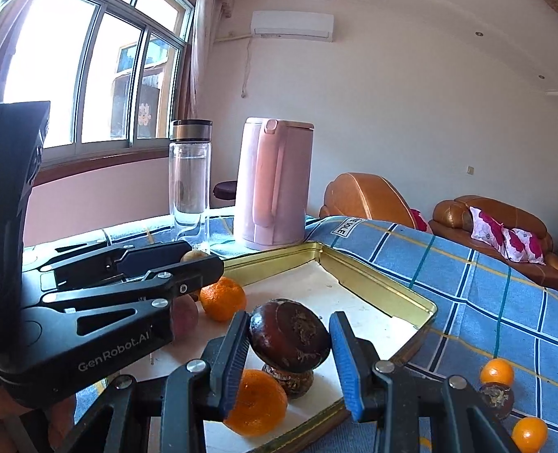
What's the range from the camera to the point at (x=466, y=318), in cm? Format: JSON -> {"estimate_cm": 25.0}
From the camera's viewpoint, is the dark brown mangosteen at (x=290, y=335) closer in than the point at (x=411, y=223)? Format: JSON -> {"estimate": true}
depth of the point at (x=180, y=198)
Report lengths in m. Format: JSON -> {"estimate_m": 0.352}
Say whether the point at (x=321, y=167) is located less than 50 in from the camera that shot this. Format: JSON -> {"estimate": false}
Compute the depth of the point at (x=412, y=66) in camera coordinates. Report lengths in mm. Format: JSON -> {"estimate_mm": 1946}
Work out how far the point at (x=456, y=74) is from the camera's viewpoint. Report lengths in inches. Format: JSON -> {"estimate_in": 73.5}
